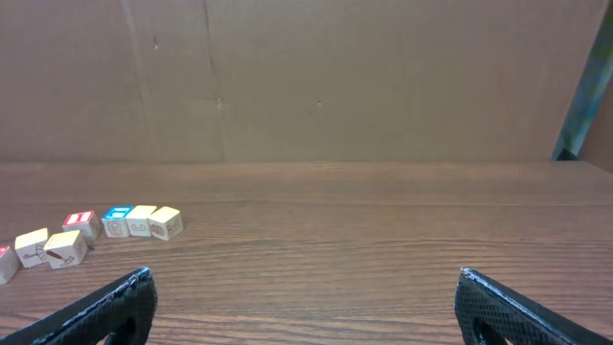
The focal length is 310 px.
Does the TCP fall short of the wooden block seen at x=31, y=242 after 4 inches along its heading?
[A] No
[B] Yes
[B]

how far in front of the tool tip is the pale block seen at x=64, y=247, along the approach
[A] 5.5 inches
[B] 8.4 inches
[B]

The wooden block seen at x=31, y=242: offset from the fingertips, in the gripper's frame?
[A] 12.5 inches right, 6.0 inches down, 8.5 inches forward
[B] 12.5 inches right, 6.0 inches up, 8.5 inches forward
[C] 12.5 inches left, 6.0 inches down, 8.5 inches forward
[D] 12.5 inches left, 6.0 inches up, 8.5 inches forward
[C]

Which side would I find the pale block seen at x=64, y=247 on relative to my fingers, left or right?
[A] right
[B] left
[B]

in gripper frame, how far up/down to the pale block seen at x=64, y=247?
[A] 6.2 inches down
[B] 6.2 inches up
[A]

